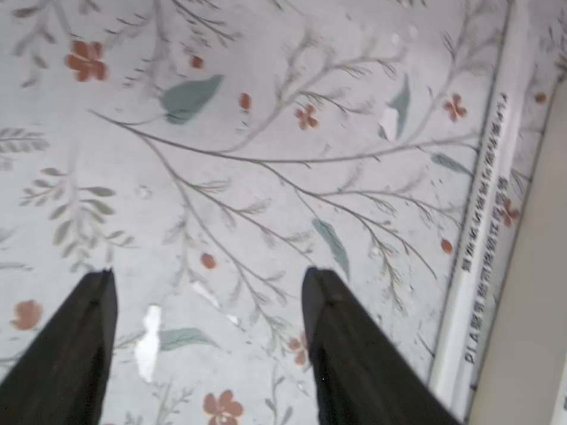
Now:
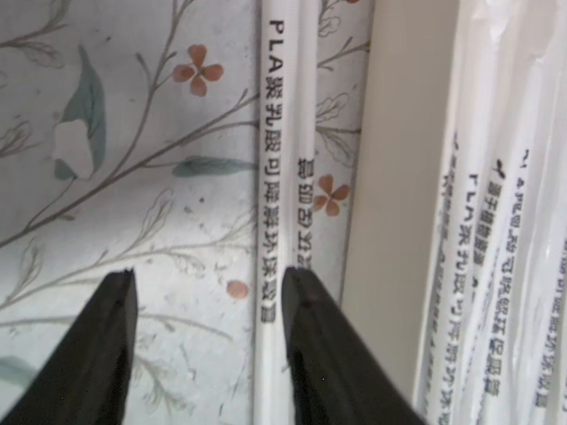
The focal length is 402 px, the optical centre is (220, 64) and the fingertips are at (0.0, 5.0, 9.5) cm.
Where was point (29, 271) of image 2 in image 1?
[352, 179]
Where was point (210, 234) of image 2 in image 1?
[440, 203]
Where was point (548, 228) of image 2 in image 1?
out of view
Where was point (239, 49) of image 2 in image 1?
[476, 104]
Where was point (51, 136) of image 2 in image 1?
[381, 112]
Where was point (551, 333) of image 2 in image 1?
out of view
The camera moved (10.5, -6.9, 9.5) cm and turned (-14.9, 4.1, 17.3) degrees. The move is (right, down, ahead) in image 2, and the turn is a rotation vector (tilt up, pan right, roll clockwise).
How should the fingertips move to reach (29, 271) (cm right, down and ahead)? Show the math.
Same point in image 1: (352, 179)
Lens distortion: small
Without the rotation = (352, 179) rotated by (14.9, -4.1, -17.3) degrees = (329, 34)
Disparity in x = 329 - 29 = 300 px
Pixels from centre = 329 - 220 = 109 px
Depth = (focal length * move right - pixels from centre * move ahead) / disparity = (402 * 10.5 - 109 * 9.5) / 300 = (4221 - 1035.5) / 300 = 3185.5 / 300 = 10.6 cm
Right of the camera ≈ -5.0 cm
Down from the camera ≈ 5.1 cm
From the fingertips = (right, down, depth) - fingertips = (-5.0, 5.1, 10.6) - (0.0, 5.0, 9.5) = (-5.0, 0.1, 1.1) cm
Between the fingers? no
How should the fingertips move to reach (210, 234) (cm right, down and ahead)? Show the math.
Same point in image 1: (440, 203)
Lens distortion: small
Without the rotation = (440, 203) rotated by (14.9, -4.1, -17.3) degrees = (412, 30)
Disparity in y = 30 - 234 = -204 px
Pixels from centre = 30 - 64 = -34 px
Depth = (focal length * move down - pixels from centre * move ahead) / disparity = (402 * (-6.9) - (-34) * 9.5) / (-204) = (-2773.8 - (-323)) / (-204) = -2450.8 / (-204) = 12.0 cm
Right of the camera ≈ -0.3 cm
Down from the camera ≈ 4.7 cm
From the fingertips = (right, down, depth) - fingertips = (-0.3, 4.7, 12.0) - (0.0, 5.0, 9.5) = (-0.3, -0.3, 2.5) cm
Between the fingers? no
